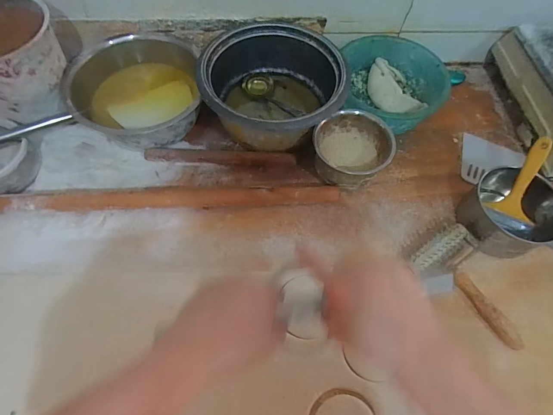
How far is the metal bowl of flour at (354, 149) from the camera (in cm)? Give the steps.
Opposite edges: (313, 146), (396, 146)
Actual span: about 15.2 cm
Span in pixels = 396 - 313 = 83 px
Focal length: about 330 px
Depth = focal length * actual span / span in pixels = 330 * 15.2 / 83 = 60.4 cm
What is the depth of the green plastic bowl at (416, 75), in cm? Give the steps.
Opposite edges: (350, 86), (451, 86)
Actual span: about 20.8 cm
Span in pixels = 451 - 350 = 101 px
Depth = focal length * actual span / span in pixels = 330 * 20.8 / 101 = 68.0 cm
